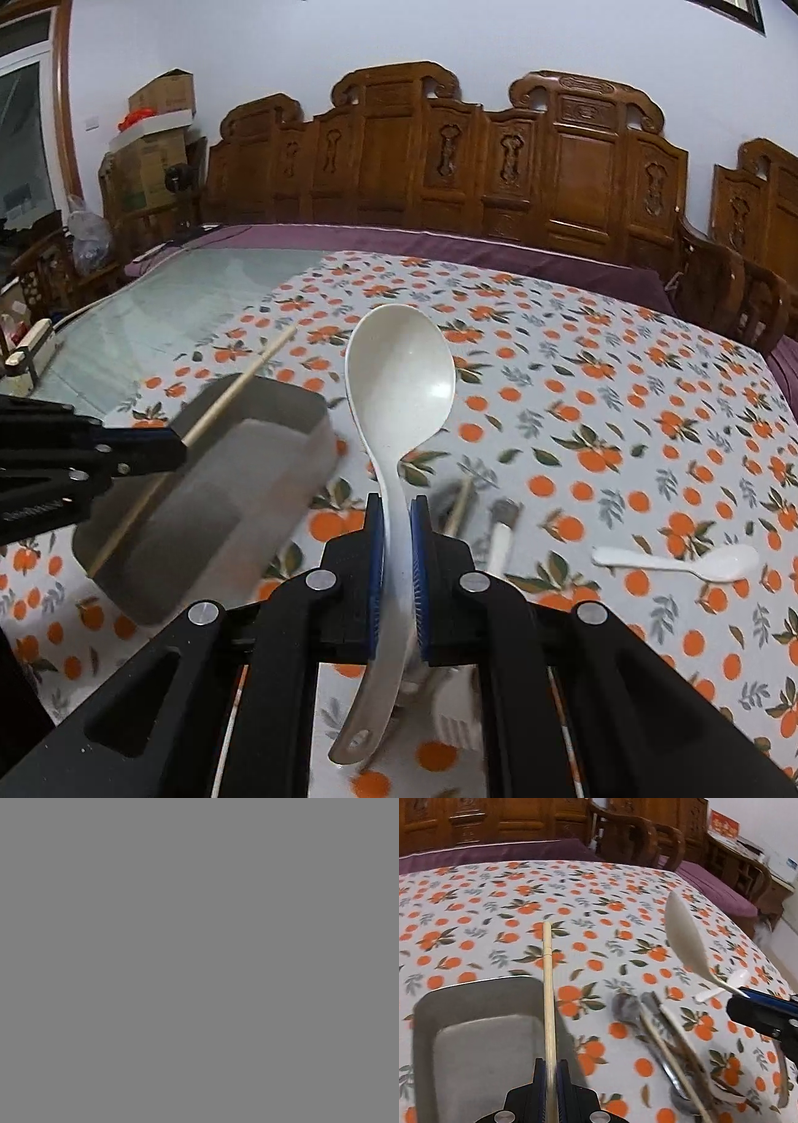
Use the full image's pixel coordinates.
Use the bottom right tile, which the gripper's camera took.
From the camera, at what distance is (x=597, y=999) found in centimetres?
29.9

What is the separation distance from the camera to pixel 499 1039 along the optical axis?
22.5 cm

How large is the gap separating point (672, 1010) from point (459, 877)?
0.484 meters

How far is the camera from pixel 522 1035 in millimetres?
234

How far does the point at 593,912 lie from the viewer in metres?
0.457

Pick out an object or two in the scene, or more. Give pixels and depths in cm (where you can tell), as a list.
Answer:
- pale wooden chopstick (547, 984)
- spoon (684, 934): 16.3 cm
- grey metal tray (425, 1027): 18.0 cm

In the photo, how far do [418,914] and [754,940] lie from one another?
1.902 meters

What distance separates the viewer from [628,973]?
1.146ft

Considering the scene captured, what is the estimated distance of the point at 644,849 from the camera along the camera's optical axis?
80.1 centimetres

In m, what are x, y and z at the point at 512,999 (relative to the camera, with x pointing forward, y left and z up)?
(0.233, 0.081, -0.037)

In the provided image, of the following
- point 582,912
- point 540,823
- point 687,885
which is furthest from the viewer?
point 540,823

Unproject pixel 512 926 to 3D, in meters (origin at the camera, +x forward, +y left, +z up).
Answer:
(0.375, 0.128, 0.055)

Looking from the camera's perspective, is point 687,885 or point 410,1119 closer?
point 410,1119

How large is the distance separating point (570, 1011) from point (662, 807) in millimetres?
1483

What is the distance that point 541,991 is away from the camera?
228 millimetres

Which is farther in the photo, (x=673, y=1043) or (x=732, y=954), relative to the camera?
(x=732, y=954)

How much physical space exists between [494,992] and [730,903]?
1144 mm

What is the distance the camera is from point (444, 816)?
2.955ft
